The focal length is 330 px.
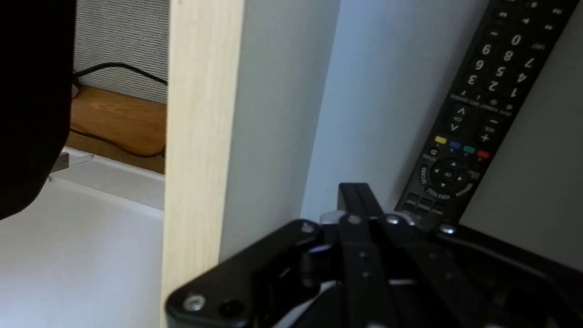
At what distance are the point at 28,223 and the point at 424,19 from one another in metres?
0.924

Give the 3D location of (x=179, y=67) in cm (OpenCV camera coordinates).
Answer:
(-3.9, -3.3, 11.4)

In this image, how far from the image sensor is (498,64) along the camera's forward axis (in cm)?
23.2

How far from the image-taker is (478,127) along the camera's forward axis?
9.66 inches

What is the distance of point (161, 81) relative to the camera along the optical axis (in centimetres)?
106.4

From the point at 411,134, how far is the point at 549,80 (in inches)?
3.99

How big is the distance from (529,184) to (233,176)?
0.830 ft

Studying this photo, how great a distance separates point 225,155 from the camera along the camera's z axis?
126mm

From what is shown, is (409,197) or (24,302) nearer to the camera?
(409,197)

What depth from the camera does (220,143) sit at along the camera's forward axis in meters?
0.124

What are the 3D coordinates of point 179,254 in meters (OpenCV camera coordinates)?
(-0.049, 0.038, 0.143)

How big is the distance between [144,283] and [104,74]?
75.3 centimetres

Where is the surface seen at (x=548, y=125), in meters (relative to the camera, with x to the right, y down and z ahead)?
(0.192, -0.030, 0.253)

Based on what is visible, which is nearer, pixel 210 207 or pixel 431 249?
pixel 431 249

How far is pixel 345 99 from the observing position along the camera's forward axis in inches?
11.24

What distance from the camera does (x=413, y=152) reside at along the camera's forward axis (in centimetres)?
28.7

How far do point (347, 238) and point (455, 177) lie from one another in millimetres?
188

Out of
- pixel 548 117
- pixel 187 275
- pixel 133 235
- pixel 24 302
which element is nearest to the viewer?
pixel 187 275

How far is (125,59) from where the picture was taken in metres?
1.073

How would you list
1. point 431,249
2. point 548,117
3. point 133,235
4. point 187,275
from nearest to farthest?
point 431,249
point 187,275
point 548,117
point 133,235

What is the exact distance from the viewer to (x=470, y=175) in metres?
0.255

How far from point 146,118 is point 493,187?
1.059 metres

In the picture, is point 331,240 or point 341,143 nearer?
point 331,240
